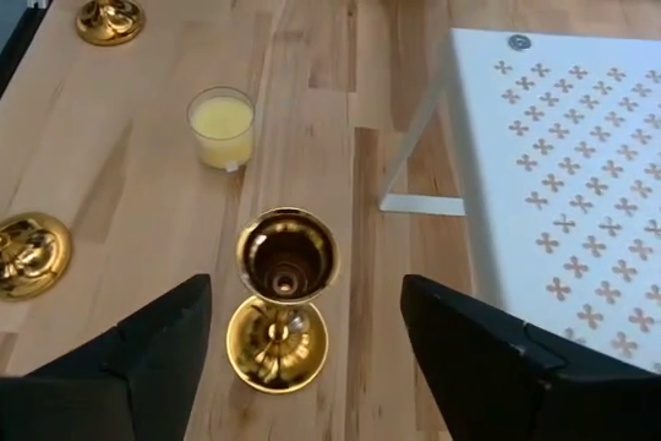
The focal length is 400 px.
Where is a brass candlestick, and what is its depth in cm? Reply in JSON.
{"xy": [22, 251], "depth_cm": 27.3}
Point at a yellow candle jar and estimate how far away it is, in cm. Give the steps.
Position in the image: (222, 115)
Edge pixels: (220, 87), (220, 168)
Size in the image = 168 - 87 = 81 px
Actual size ~ 6.2 cm
Depth = focal length * actual size / size in the image = 400 * 6.2 / 81 = 30.6 cm
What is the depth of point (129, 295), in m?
0.28
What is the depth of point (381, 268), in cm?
29.0
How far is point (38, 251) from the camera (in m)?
0.28
